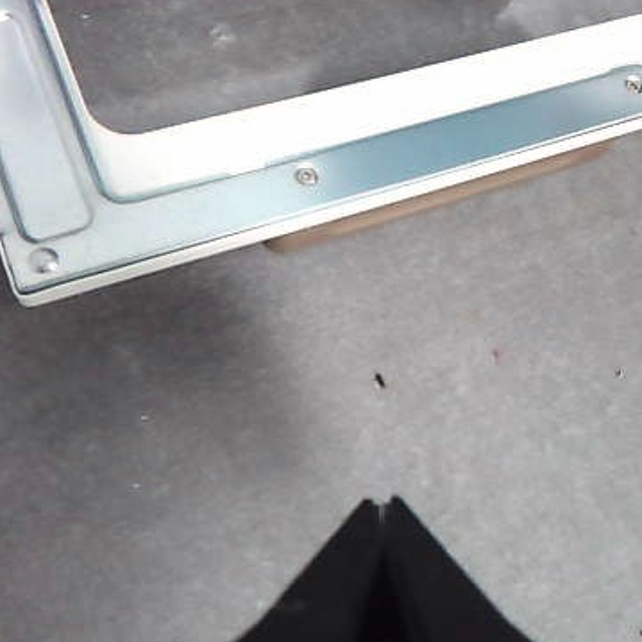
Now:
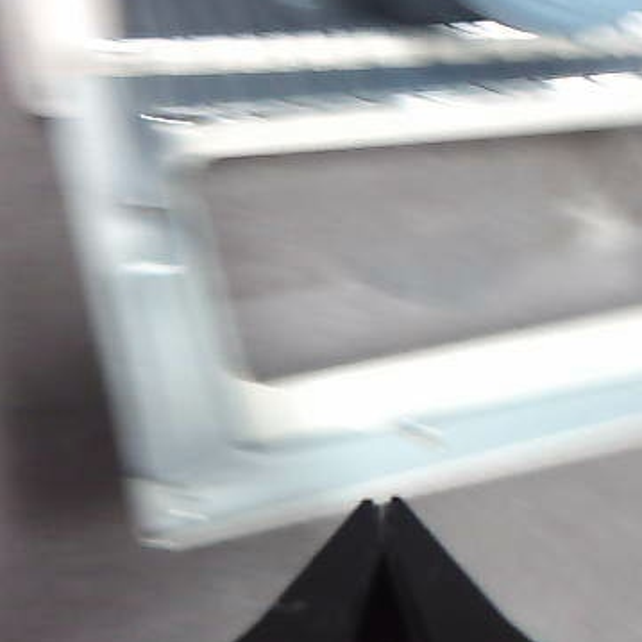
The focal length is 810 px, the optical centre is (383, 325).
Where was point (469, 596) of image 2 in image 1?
on the gripper
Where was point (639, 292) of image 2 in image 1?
[550, 25]
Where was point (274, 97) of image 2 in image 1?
out of view
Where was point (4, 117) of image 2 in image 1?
out of view
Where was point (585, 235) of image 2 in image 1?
out of view
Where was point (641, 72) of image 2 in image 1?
out of view
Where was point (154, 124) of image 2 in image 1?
out of view
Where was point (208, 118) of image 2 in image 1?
out of view
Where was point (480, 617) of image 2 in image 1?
on the gripper
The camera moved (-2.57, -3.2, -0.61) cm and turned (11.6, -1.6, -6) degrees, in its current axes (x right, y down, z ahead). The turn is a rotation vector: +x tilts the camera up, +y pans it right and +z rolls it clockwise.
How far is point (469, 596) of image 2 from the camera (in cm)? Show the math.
Same point in image 1: it moves with the camera, so can't triangulate
Depth ≈ 8.8 cm
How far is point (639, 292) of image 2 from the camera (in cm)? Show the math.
Same point in image 1: (550, 25)
Lens distortion: small
Corrected for the turn = (550, 25) rotated by (-11.6, 1.6, 6) degrees = (586, 218)
Shift in y = 218 − 292 = -74 px
Pixels from centre = 218 − 325 = -107 px
Depth = (focal length × move down − pixels from centre × move ahead) / shift = (810 × (-3.2) − (-107) × (-0.61)) / (-74) = (-2592 − 65.27) / (-74) = -2657.27 / (-74) = 35.9 cm
